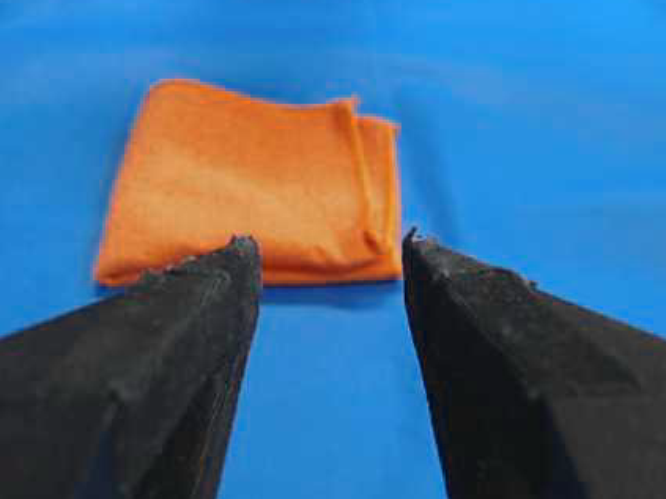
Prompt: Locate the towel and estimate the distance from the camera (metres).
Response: column 251, row 181, 0.538 metres

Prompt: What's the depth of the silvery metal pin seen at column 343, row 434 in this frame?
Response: No silvery metal pin visible

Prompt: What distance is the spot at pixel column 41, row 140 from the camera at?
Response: ~0.588 metres

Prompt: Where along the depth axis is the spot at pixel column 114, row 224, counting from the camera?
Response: ~0.495 metres

